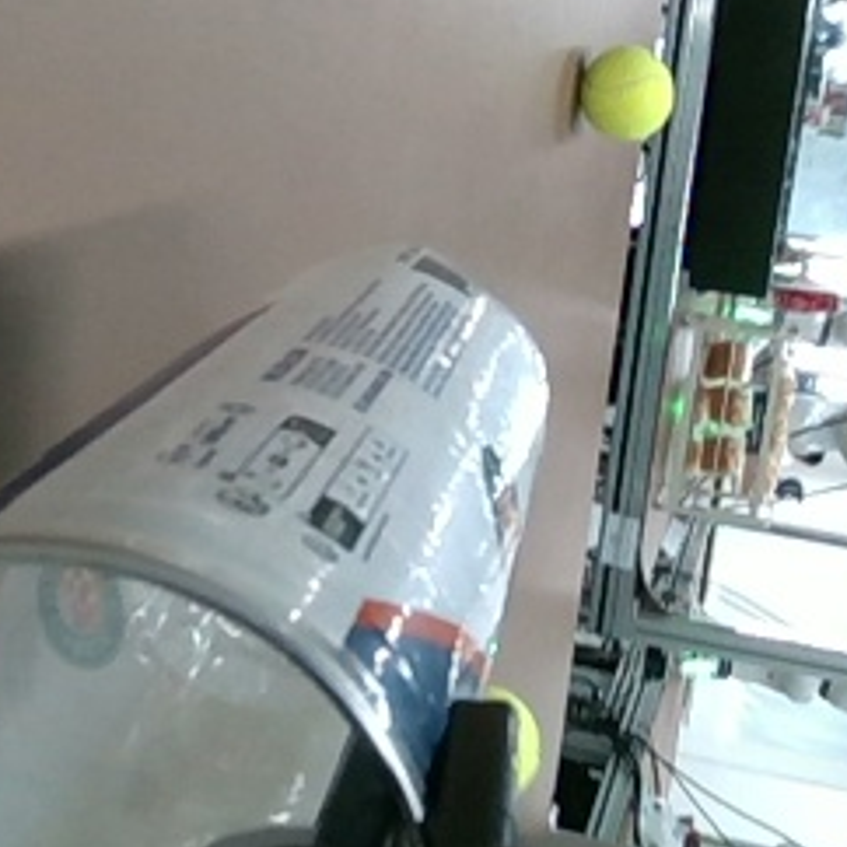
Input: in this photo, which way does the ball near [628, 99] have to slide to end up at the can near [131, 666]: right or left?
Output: left
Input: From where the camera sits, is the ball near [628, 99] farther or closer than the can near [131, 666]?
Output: farther
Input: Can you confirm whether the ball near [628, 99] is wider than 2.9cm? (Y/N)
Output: Y.
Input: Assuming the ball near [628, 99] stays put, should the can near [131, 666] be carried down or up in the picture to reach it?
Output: up
